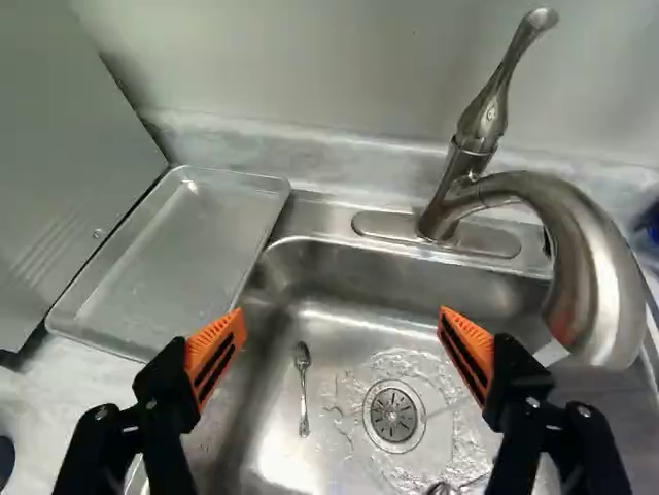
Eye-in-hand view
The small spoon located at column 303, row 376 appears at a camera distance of 482 millimeters.
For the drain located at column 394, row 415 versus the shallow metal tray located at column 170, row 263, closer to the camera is the shallow metal tray.
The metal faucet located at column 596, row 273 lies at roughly 137 millimeters from the camera.
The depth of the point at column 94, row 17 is 323 millimeters.
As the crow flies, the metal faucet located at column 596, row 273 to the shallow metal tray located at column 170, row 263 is 467 millimeters.
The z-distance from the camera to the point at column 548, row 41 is 261 millimeters.
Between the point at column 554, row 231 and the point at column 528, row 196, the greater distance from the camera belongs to the point at column 528, row 196.
